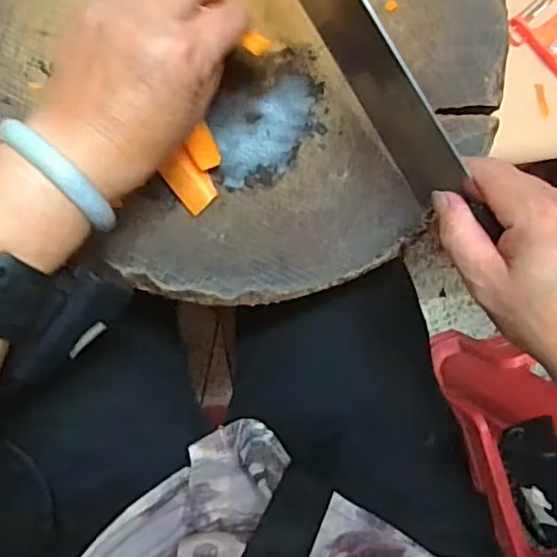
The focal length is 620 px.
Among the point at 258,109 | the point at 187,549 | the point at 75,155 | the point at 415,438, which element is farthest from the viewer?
the point at 415,438

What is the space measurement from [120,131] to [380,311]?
25.5 centimetres

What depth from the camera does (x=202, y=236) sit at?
1.305 feet

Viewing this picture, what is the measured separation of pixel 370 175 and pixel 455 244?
0.099 metres

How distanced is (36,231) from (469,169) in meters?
0.220

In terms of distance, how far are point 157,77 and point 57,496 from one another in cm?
29.8

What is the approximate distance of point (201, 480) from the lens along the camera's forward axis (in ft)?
1.403

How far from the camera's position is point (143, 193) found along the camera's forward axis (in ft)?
1.283

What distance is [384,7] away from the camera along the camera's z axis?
39.2 centimetres

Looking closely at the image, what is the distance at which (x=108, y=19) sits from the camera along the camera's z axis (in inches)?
11.42

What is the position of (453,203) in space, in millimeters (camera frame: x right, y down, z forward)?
(96, -42, 333)

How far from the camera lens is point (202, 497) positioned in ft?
1.359

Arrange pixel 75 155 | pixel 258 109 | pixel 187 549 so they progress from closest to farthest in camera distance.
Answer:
1. pixel 75 155
2. pixel 187 549
3. pixel 258 109

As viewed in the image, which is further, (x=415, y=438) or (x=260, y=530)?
(x=415, y=438)

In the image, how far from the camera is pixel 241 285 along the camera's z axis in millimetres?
401

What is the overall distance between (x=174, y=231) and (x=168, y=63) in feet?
0.424

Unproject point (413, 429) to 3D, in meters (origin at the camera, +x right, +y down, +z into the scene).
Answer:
(0.099, 0.106, 0.465)

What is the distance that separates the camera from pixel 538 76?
437 millimetres

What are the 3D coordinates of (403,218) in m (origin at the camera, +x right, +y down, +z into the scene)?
(0.083, -0.041, 0.404)

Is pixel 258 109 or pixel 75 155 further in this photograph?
pixel 258 109

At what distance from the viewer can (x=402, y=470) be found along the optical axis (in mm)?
449

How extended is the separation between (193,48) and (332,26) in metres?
0.138

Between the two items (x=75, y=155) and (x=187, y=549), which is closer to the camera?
(x=75, y=155)
